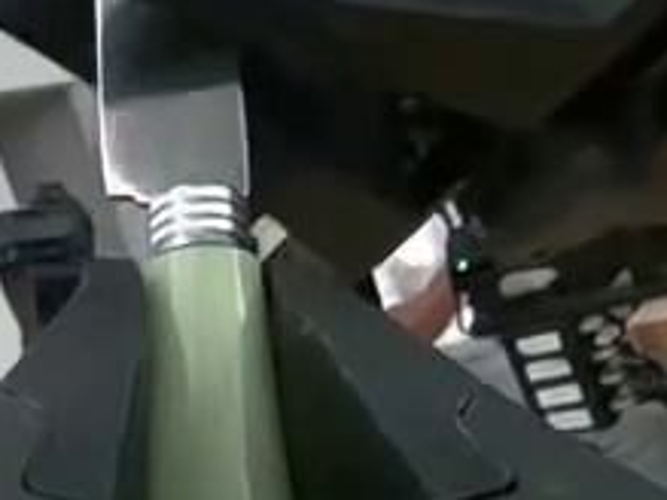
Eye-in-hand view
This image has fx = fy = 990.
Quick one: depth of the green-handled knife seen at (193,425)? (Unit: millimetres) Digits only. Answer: 89
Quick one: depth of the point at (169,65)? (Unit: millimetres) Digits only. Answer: 124
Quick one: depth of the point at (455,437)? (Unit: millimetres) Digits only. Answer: 72
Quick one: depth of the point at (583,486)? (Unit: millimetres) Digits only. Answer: 68
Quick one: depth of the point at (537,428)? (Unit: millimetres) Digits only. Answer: 75
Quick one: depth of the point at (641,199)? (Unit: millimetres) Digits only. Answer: 174
